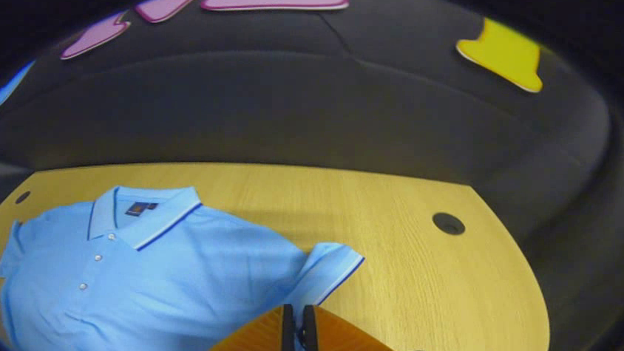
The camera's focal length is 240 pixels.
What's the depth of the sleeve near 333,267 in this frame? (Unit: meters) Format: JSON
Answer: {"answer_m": 0.172}
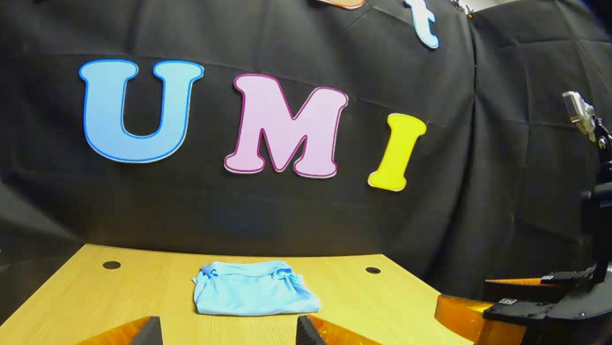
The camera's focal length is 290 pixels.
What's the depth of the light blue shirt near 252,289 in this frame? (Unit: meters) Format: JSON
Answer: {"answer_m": 0.647}
